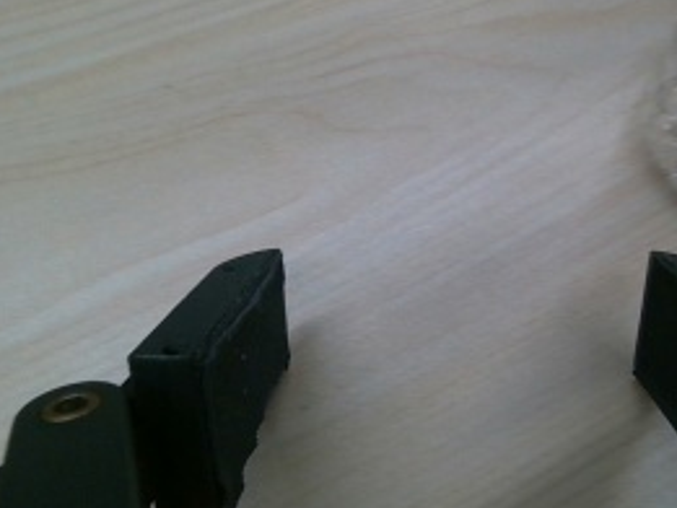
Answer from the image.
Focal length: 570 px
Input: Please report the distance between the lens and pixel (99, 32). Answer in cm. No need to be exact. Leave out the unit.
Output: 15
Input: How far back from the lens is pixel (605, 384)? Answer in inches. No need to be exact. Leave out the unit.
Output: 4
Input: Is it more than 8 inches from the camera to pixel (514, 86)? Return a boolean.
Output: false
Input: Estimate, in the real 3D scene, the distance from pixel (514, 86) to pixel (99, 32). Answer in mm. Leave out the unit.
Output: 106
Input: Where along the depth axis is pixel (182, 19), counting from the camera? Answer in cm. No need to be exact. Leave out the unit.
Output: 15
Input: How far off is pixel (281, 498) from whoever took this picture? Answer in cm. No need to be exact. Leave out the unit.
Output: 10
